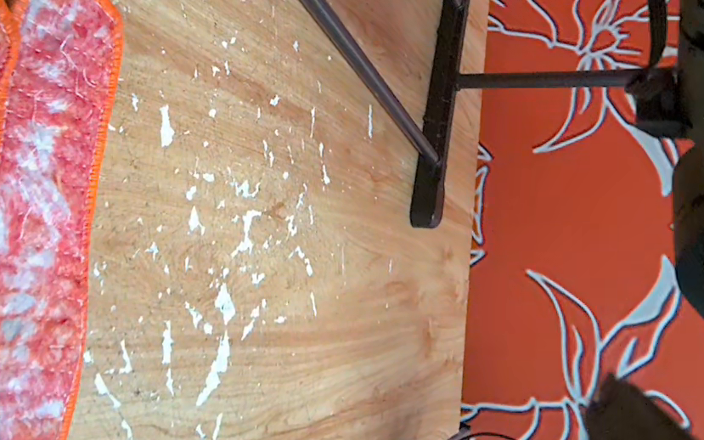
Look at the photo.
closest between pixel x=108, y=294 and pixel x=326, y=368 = pixel x=108, y=294
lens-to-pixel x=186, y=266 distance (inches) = 12
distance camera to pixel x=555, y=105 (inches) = 35
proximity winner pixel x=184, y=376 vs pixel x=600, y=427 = pixel x=600, y=427
